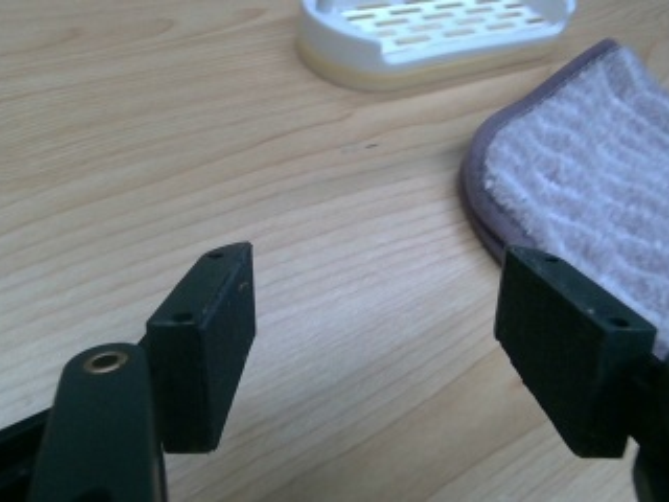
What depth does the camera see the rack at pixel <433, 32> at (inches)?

I'd estimate 9.3 inches.

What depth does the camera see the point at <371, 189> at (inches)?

I'd estimate 7.0 inches.

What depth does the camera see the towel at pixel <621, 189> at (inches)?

I'd estimate 8.0 inches.

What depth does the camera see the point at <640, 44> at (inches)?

I'd estimate 11.8 inches.

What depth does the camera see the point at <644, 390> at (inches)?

I'd estimate 2.5 inches.

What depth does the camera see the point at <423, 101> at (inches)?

I'd estimate 8.6 inches.

